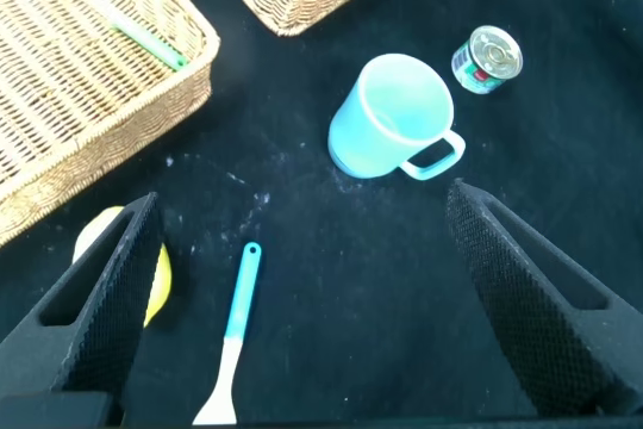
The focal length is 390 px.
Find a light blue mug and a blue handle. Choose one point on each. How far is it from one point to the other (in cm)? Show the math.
Light blue mug: at (367, 147), depth ≈ 31.4 cm
Blue handle: at (250, 257), depth ≈ 31.3 cm
Offset across the image ≈ 13.1 cm
Depth offset = 31.4 - 31.3 = 0.1 cm
Straight-line distance = sqrt(offset across the image^2 + depth offset^2) = sqrt(13.1^2 + 0.1^2) = 13.1 cm
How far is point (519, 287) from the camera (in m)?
0.090
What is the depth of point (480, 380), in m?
0.344
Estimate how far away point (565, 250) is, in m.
0.407
